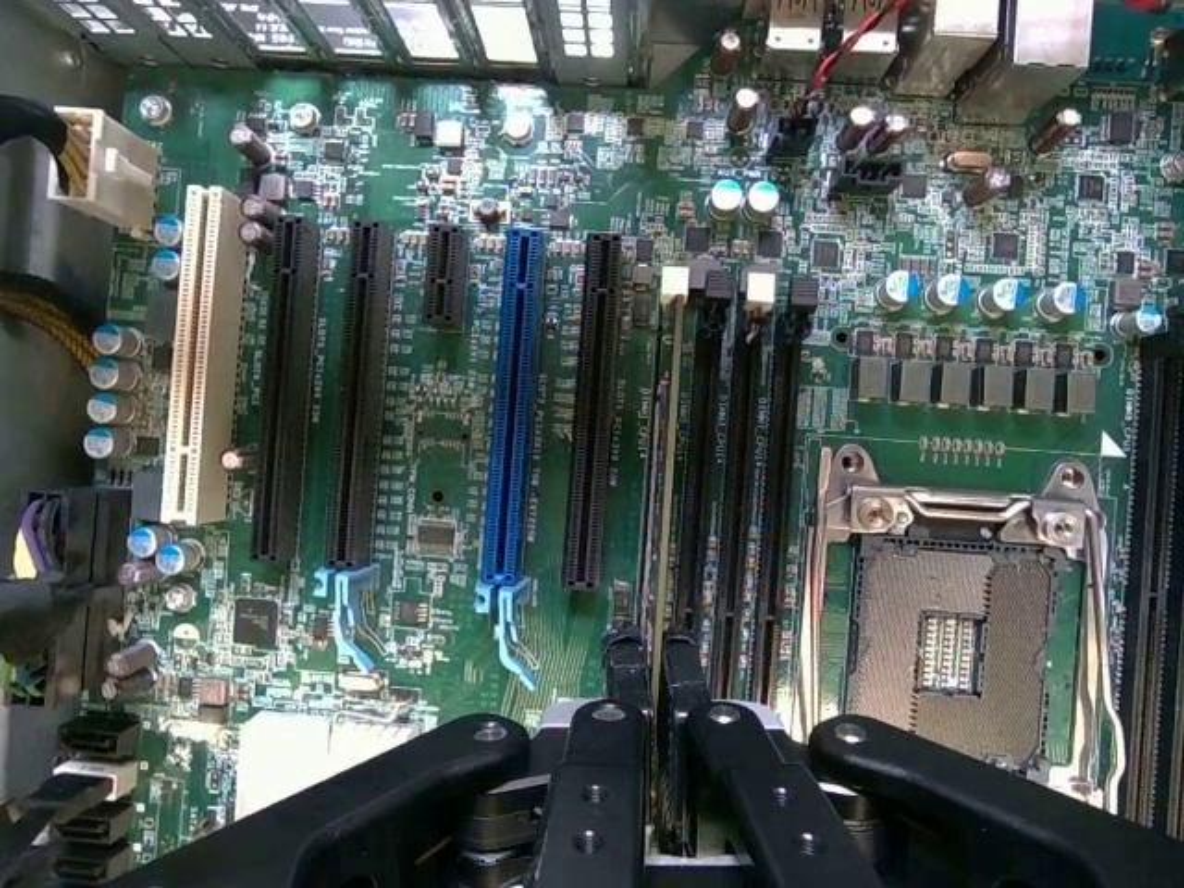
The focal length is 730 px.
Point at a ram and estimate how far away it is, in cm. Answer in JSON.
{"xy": [663, 481], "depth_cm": 18.7}
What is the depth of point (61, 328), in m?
0.186
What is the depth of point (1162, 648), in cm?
18.2
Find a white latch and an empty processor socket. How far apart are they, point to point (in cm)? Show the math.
White latch: pixel (676, 280), depth ≈ 17.2 cm
Empty processor socket: pixel (946, 629), depth ≈ 18.4 cm
Gap in the image plane ≈ 11.1 cm
Depth gap = 18.4 − 17.2 = 1.2 cm
Total distance = √(gap in the image plane² + depth gap²) = √(11.1² + 1.2²) = 11.2 cm
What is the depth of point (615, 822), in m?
0.081
